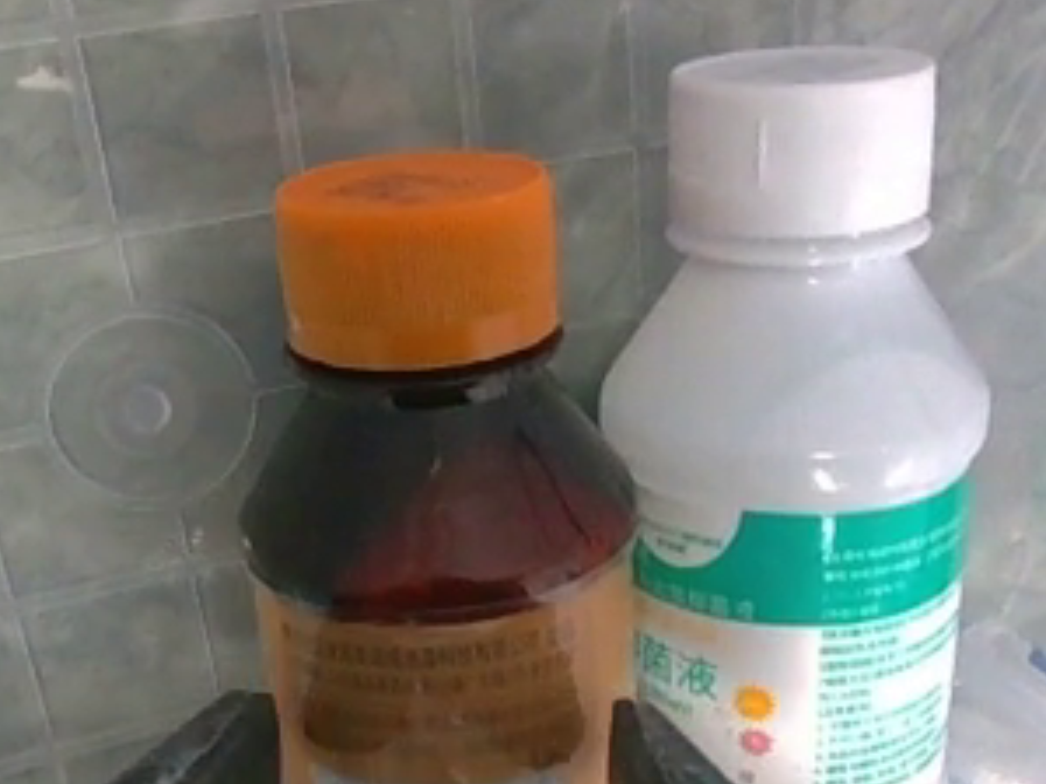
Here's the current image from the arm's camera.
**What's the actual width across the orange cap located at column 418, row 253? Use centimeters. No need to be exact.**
Approximately 3 centimeters.

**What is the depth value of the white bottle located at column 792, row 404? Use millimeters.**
About 148 millimeters from the camera.

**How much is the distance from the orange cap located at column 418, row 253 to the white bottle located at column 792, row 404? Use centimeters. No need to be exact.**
approx 5 centimeters

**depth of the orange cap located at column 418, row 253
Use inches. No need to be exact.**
Looks like 5 inches.

